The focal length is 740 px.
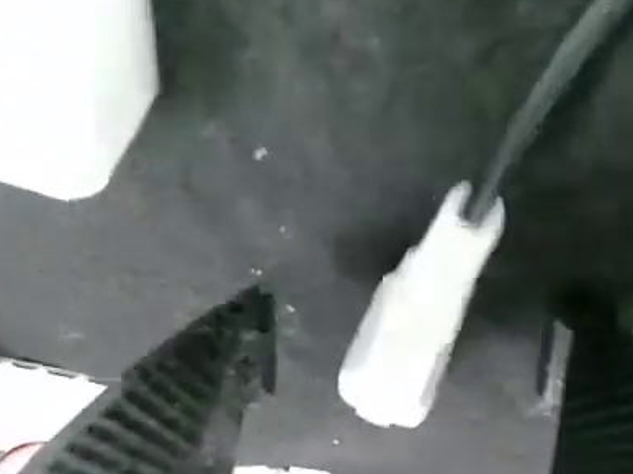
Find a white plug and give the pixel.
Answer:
(422, 308)

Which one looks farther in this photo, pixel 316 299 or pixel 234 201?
pixel 316 299

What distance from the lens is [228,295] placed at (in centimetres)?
15.1

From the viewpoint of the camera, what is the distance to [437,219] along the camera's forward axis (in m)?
0.106

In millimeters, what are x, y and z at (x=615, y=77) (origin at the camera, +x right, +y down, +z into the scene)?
(32, -17, 78)

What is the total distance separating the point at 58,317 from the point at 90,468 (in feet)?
0.347

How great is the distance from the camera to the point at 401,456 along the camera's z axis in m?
0.201

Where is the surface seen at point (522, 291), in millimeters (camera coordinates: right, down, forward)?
(33, 9, 118)

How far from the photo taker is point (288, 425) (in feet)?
0.678

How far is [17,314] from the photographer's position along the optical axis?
0.198 meters

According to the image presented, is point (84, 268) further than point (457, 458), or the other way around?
point (457, 458)

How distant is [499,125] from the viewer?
8.9 cm

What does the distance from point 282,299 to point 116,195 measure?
0.037 metres

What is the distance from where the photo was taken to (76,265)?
0.528 ft

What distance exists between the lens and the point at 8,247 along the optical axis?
0.534ft

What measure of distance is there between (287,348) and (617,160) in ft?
0.305

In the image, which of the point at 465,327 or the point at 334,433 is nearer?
the point at 465,327

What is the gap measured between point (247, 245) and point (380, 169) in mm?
38
